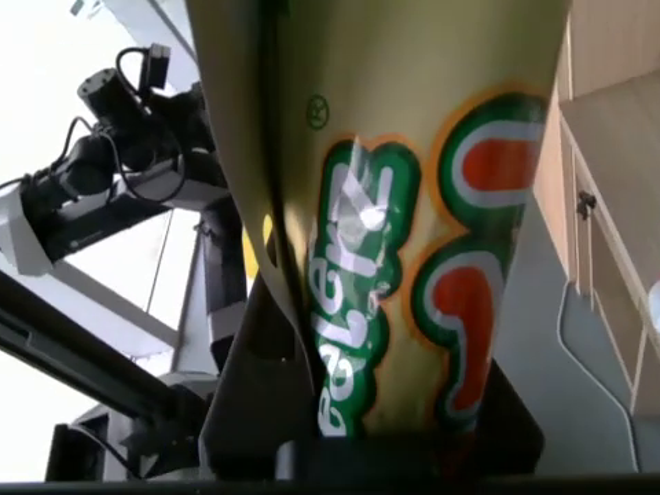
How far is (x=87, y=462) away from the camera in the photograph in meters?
0.518

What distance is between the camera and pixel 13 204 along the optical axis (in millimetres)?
557

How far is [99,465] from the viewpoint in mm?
510

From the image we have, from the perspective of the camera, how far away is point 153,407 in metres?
0.424

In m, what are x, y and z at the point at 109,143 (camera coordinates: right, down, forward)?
(-0.273, -0.128, 0.532)

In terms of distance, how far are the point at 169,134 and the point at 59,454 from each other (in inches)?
16.60

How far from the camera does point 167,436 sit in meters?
0.449

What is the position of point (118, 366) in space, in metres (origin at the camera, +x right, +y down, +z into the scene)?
(-0.184, 0.104, 0.376)

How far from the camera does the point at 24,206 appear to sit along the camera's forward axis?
557 millimetres

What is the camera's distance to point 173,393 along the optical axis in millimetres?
446

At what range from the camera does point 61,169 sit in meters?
0.546

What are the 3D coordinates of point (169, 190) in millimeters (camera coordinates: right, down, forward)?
(-212, -75, 575)

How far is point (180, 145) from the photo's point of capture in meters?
0.555
